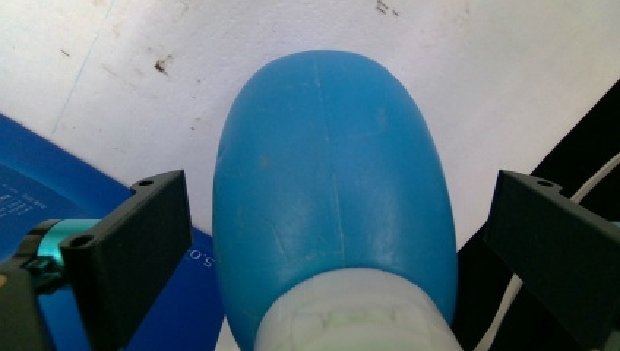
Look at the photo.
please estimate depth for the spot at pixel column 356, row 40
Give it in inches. 8.1
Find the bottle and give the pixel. column 329, row 139
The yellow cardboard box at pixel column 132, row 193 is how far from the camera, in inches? no yellow cardboard box visible
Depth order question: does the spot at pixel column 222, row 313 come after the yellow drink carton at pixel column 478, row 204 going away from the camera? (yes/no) not in view
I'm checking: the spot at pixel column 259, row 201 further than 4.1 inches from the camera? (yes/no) no
